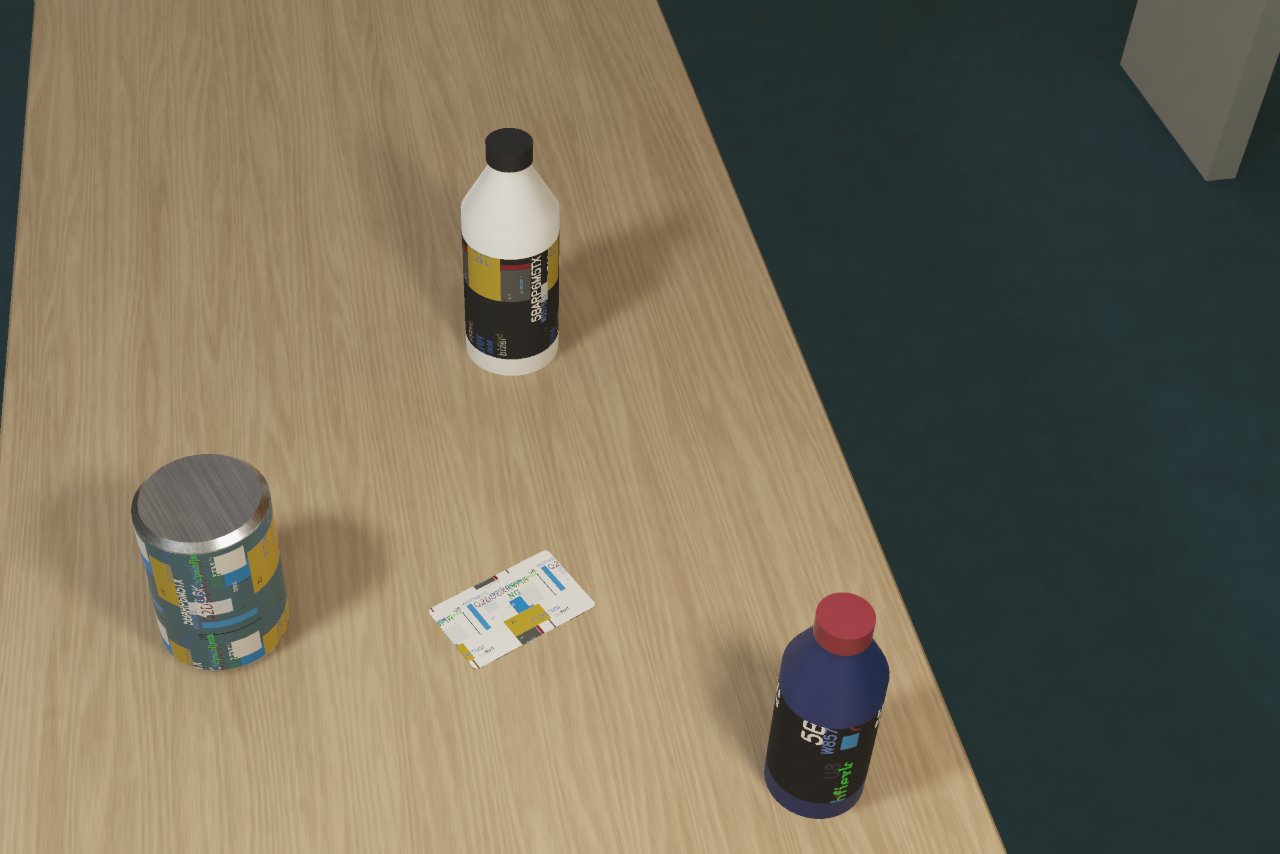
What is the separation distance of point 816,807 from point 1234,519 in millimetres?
1517

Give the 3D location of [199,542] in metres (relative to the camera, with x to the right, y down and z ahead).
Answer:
(-0.233, 0.061, 0.897)

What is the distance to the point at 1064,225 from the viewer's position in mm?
2702

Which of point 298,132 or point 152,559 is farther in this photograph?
point 298,132

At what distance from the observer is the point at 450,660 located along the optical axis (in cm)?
98.6

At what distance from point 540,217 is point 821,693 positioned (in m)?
0.386

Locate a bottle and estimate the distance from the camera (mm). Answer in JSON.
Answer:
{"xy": [827, 710], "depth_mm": 852}

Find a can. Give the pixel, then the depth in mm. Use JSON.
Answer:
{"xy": [212, 560], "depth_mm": 904}

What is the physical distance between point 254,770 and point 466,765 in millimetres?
115

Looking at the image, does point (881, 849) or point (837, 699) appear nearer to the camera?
point (837, 699)

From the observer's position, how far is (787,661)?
867 millimetres

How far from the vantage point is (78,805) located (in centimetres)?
90.7

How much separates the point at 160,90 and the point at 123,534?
1.604 feet

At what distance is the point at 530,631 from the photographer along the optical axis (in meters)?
1.002

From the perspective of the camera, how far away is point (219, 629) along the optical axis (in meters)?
0.943

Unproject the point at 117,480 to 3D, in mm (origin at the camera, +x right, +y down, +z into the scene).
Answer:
(-332, 34, 1076)

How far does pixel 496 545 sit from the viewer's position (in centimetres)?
105.0

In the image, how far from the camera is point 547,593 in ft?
3.358

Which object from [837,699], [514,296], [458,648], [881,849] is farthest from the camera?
[514,296]
